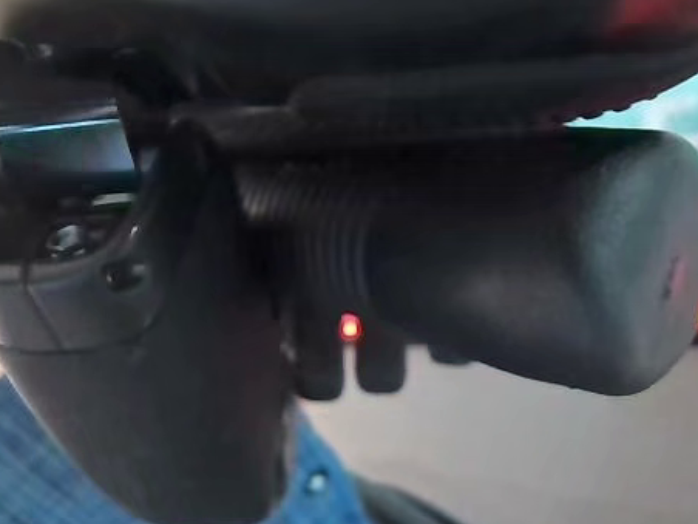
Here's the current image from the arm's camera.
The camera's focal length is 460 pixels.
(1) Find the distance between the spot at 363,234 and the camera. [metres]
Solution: Around 0.067m.
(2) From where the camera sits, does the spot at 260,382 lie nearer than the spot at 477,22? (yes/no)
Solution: No.
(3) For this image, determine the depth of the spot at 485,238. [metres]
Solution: Around 0.060m.
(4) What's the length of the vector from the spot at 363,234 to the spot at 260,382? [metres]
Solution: Around 0.030m.
